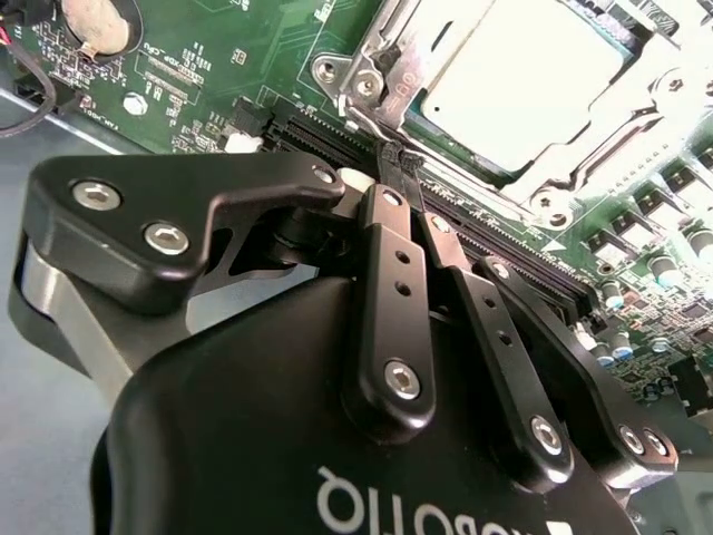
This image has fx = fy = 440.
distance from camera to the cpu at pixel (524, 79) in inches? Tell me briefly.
It's roughly 4.8 inches from the lens.

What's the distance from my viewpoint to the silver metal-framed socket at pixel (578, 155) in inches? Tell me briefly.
Estimated at 5.3 inches.

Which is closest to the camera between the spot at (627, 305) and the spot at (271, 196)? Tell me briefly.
Closer: the spot at (271, 196)

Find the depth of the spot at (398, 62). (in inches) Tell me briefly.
Roughly 4.9 inches from the viewpoint.

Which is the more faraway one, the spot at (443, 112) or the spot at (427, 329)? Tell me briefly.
That's the spot at (443, 112).

